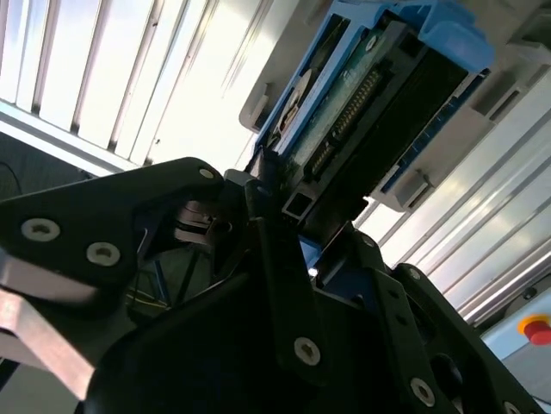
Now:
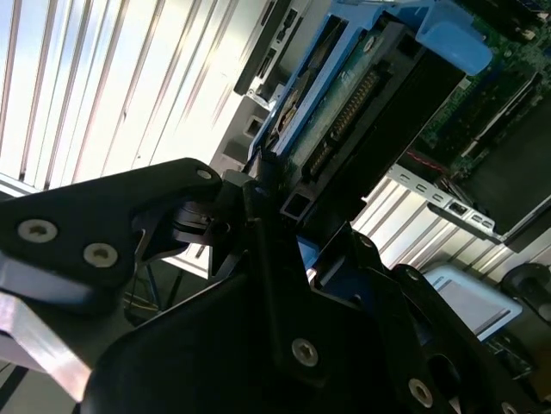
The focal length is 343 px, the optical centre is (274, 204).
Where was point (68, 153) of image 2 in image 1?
[28, 13]
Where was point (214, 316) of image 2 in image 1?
on the gripper
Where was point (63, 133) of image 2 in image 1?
out of view
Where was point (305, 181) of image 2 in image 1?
moved
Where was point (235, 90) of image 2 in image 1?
out of view
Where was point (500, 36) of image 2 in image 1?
out of view
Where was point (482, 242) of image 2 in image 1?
out of view
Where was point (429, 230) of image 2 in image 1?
out of view
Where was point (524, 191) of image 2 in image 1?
out of view
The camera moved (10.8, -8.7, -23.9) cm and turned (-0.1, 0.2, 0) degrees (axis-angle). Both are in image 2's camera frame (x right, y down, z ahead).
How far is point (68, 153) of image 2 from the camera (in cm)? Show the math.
Same point in image 1: (28, 13)
Lens distortion: small
With the camera's turn undone = (28, 13) rotated by (0.1, -0.2, 0) degrees = (26, 12)
Parallax in y = 12 - 153 = -141 px
Pixels from centre = 12 - 204 = -192 px
Depth = (focal length * move down - pixels from centre * move ahead) / parallax = (343 * (-8.7) - (-192) * (-23.9)) / (-141) = (-2984.1 - 4588.8) / (-141) = -7572.9 / (-141) = 53.7 cm
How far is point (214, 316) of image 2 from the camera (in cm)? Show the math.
Same point in image 1: it moves with the camera, so can't triangulate
Estimated depth: about 7.4 cm
